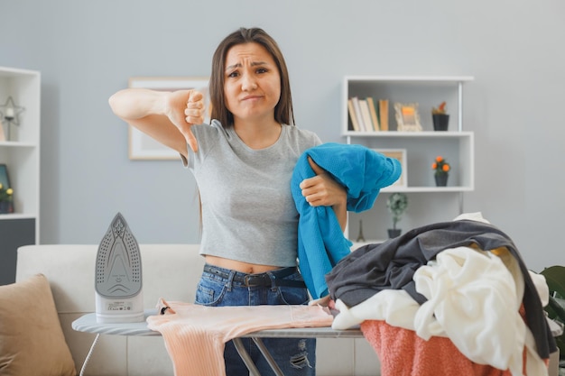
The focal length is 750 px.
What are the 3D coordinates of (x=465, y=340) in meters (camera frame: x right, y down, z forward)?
(0.32, 0.27, 1.31)

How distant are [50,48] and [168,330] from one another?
388cm

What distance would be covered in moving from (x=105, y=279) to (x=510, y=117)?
3869 millimetres

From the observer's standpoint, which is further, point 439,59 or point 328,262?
point 439,59

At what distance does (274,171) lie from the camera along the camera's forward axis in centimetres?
181

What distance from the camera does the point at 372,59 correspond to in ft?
16.1

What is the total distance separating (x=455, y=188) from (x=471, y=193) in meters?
0.27

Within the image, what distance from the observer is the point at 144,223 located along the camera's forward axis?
489cm

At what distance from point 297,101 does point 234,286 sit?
328 cm

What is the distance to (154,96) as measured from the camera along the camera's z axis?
171 cm

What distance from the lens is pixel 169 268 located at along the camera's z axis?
2842mm

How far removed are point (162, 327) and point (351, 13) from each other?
375 centimetres

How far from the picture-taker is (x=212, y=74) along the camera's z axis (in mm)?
1862

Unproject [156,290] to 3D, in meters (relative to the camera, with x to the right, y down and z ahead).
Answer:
(-0.48, 0.39, 2.83)

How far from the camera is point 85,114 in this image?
4914 mm

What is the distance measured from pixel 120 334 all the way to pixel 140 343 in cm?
137

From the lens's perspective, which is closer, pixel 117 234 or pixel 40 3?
pixel 117 234

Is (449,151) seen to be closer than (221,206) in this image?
No

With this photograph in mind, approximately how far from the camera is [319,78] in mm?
4891

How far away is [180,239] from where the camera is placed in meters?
4.91

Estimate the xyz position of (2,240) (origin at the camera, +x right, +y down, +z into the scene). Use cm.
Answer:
(-168, 31, 448)
